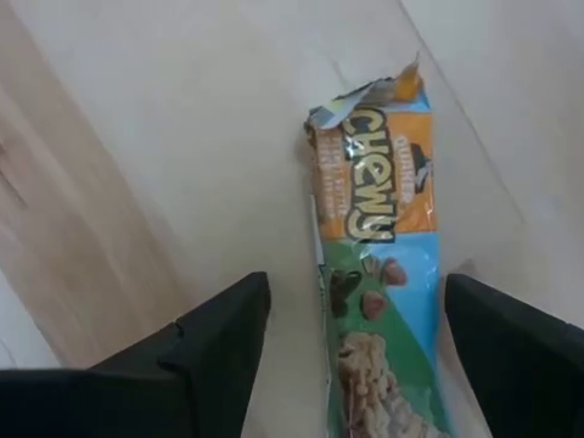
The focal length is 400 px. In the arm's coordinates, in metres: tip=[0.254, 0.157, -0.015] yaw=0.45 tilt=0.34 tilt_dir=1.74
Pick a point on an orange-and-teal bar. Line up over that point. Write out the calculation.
Orange-and-teal bar: pixel (372, 231)
Going straight down, the gripper lands at: (356, 289)
Gap right in the picture ≈ 0.002 m
Gap up in the picture ≈ 0.017 m
Picture right, in the arm's axes = (cos(yaw), sin(yaw)) = (cos(0.45), sin(0.45)) = (0.900, 0.435)
Picture up, in the arm's axes = (-sin(yaw), cos(yaw)) = (-0.435, 0.900)
Move = gap right * picture right + gap up * picture up = 0.002 * (0.900, 0.435) + 0.017 * (-0.435, 0.900) = (-0.006, 0.016) m
New position = tip + move = (0.254, 0.157) + (-0.006, 0.016) = (0.248, 0.173) m
Distance to move = sqrt((-0.006)^2 + 0.016^2) = 0.017 m
Lined up to begin with (within 0.02 m)? 0.017 < 0.02, so yes
